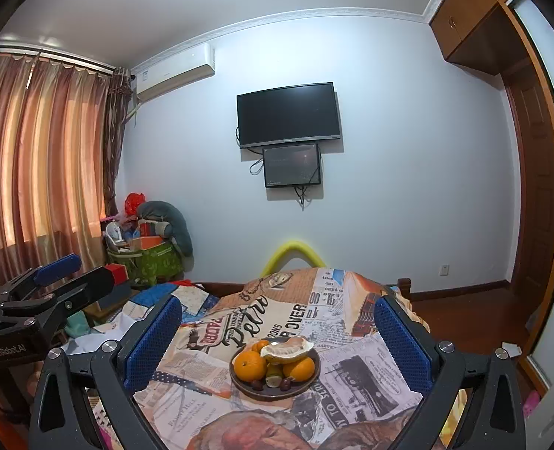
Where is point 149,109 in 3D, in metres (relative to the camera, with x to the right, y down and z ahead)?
(-1.243, -1.152, 1.804)

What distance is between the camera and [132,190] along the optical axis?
1.966 meters

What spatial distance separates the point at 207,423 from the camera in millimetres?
266

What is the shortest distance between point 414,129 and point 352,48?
0.811 m

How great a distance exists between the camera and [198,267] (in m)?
1.930

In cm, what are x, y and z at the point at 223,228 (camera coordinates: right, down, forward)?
(-42.7, 2.7, 181.5)

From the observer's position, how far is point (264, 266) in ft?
5.894

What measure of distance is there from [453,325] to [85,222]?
293.0cm

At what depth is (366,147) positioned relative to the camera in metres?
1.490

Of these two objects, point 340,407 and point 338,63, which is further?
point 338,63

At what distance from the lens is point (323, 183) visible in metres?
1.601

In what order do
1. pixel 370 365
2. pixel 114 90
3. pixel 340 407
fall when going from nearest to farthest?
pixel 340 407
pixel 370 365
pixel 114 90

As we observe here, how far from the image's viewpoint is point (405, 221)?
151.7cm

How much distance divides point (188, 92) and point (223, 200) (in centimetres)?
105.7

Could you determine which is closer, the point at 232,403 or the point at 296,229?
the point at 232,403

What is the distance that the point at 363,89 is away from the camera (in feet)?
4.634

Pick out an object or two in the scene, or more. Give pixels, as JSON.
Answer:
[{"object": "curtains", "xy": [42, 155]}]

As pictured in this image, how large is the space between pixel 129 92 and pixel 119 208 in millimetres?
1249
